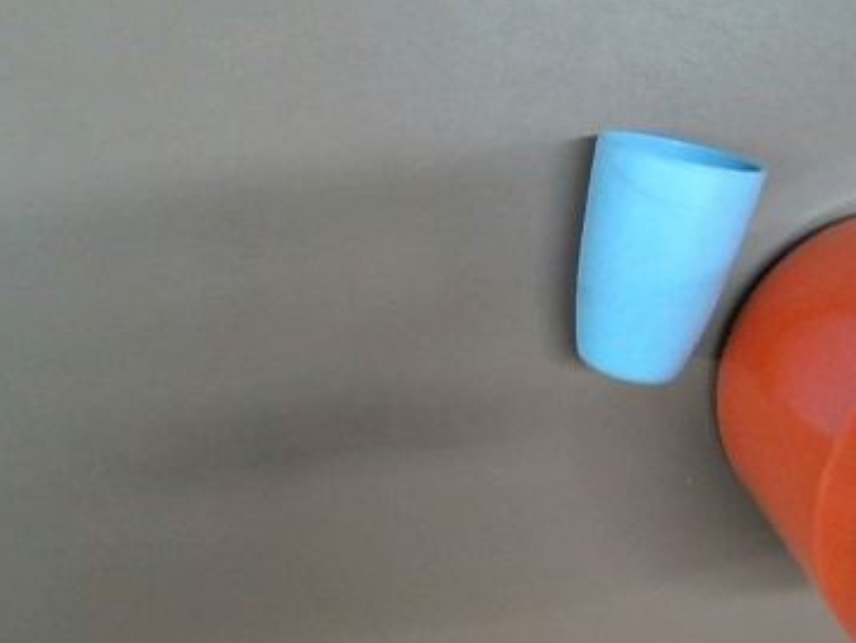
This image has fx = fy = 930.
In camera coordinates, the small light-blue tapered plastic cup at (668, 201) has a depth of 40 cm.
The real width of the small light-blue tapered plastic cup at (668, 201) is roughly 7 cm.
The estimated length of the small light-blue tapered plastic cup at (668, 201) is 12 cm.
